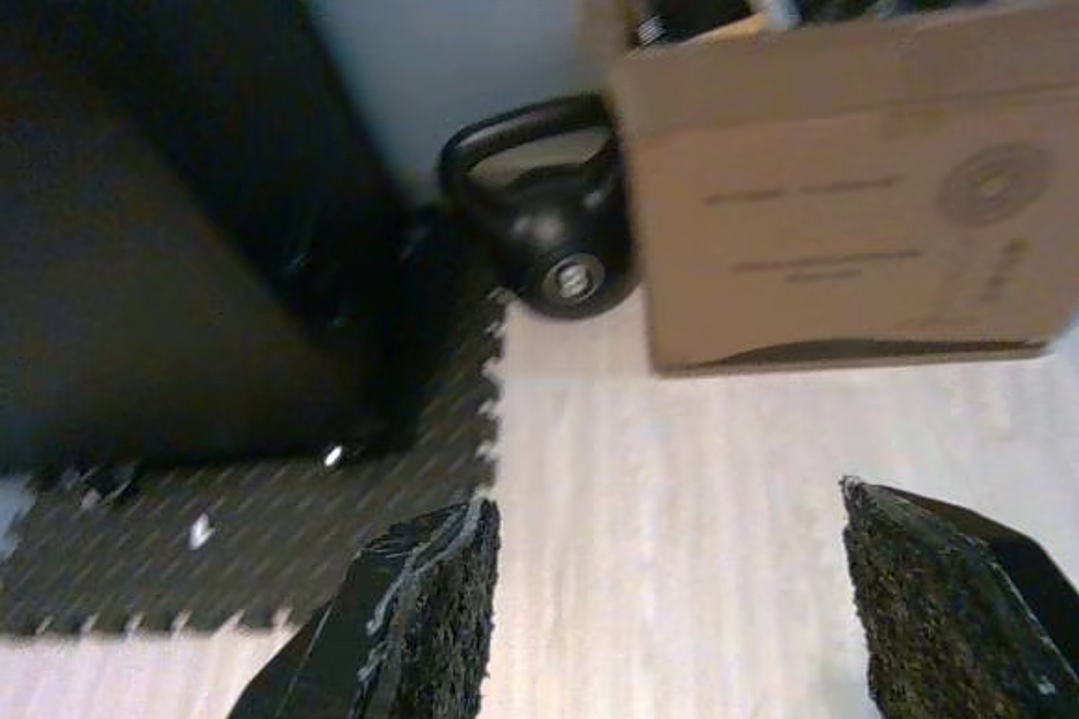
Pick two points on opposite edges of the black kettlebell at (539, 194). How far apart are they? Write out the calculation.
Actual size: about 24.5 cm
Edge pixels: (512, 112), (580, 318)
Size in the image = sqrt((580 - 512)^2 + (318 - 112)^2) = 217 px
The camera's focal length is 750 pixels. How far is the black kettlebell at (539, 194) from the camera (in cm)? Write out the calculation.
Distance = focal length * actual size / size in the image = 750 * 24.5 / 217 = 84.7 cm
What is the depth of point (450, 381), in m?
0.875
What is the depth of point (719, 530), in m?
0.764
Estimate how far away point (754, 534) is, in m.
0.756
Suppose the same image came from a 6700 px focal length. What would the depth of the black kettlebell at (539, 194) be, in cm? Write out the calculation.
Distance = focal length * actual size / size in the image = 6700 * 24.5 / 217 = 756.5 cm
